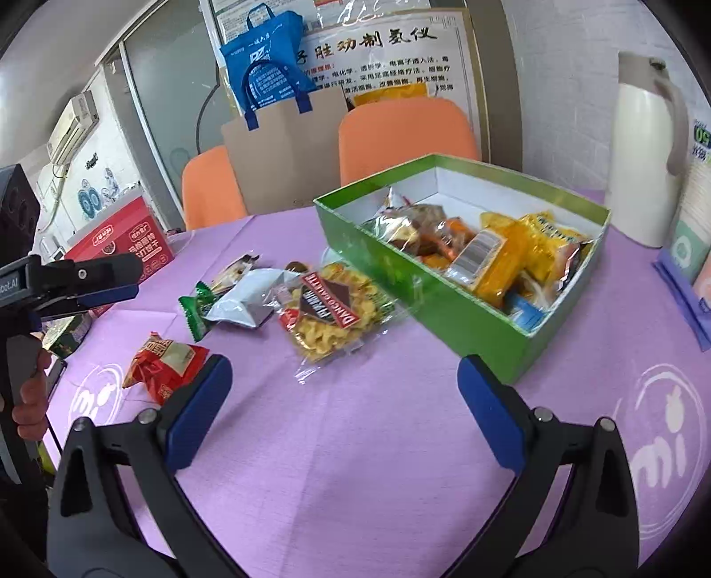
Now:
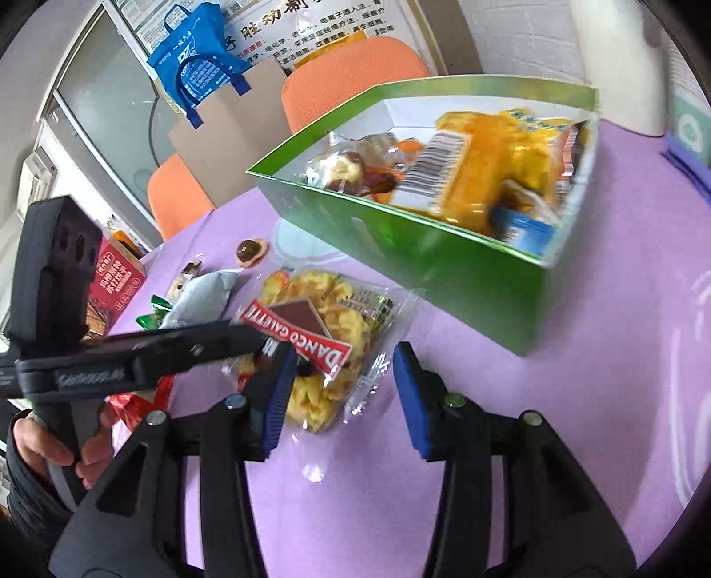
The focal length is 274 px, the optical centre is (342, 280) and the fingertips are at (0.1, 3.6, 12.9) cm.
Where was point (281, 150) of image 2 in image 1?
[345, 190]
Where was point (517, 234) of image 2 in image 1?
[519, 313]
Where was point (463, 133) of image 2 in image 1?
[501, 236]
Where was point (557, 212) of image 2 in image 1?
[548, 302]
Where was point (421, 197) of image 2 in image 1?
[464, 276]
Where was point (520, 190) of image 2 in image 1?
[528, 280]
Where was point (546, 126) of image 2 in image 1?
[560, 235]
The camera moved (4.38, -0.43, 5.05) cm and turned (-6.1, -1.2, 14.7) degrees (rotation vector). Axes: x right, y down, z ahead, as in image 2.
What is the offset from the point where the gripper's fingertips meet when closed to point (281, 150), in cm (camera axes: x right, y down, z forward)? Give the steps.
Same point in image 1: (345, 190)
Lens distortion: too large to triangulate
Depth ~ 26.7 cm
Right of the camera ~ -6.6 cm
Down from the camera ~ -14.0 cm
From the fingertips = (right, down, depth) - fingertips = (-6.6, -14.0, 26.7) - (0.1, 3.6, 12.9) = (-6.7, -17.6, 13.8) cm
Between the fingers? no
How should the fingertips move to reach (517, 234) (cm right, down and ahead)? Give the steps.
Same point in image 1: (519, 313)
Lens distortion: too large to triangulate
Depth ~ 11.2 cm
Right of the camera ~ 8.5 cm
Down from the camera ~ -2.2 cm
From the fingertips = (right, down, depth) - fingertips = (8.5, -2.2, 11.2) - (0.1, 3.6, 12.9) = (8.4, -5.8, -1.7) cm
Between the fingers? no
